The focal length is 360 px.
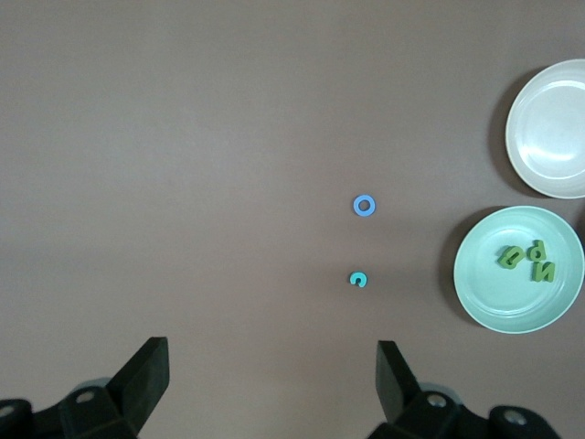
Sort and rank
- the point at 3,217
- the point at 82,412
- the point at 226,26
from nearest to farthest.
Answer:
the point at 82,412 → the point at 226,26 → the point at 3,217

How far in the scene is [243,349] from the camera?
575 millimetres

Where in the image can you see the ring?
[365, 206]

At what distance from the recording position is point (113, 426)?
0.085 m

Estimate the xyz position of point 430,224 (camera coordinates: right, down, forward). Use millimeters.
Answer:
(209, 2, 550)

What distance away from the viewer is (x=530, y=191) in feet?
1.779

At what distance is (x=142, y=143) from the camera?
539mm

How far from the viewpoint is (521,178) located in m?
0.540

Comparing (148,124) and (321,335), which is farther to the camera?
(321,335)

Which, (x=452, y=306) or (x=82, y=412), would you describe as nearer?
(x=82, y=412)

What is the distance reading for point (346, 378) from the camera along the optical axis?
1.900ft

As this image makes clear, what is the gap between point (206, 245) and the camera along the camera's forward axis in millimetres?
556

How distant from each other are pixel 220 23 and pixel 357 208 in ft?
1.119

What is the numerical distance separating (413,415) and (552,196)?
0.554 metres

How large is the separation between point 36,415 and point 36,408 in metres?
0.654

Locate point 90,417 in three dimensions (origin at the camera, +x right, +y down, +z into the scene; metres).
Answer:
(-0.055, 0.052, 0.094)

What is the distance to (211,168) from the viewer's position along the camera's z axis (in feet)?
1.780

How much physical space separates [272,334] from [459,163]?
1.299ft
